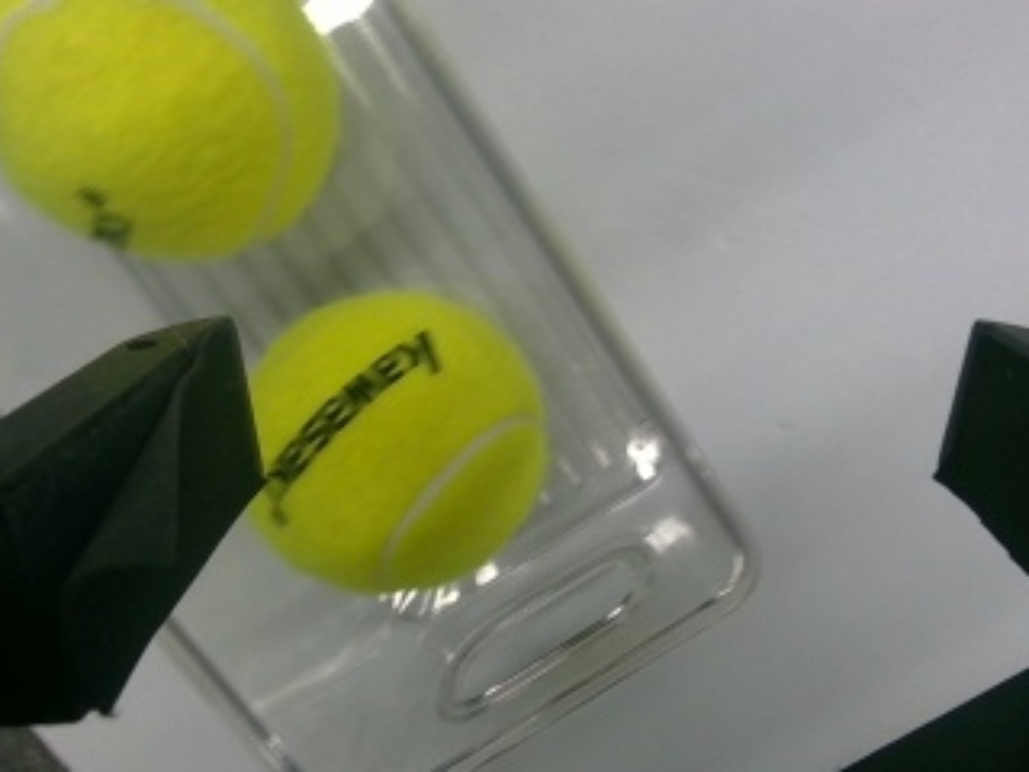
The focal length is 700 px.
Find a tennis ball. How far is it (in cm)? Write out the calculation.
Pixel: (400, 439)
Endpoints: (400, 291), (400, 590)
Span in the image = 590 - 291 = 299 px
Physical span ≈ 6.3 cm
Depth = focal length × physical span / span in the image = 700 × 6.3 / 299 = 14.7 cm
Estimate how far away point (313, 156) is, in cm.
14.7
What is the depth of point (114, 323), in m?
0.185
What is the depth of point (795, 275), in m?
0.194
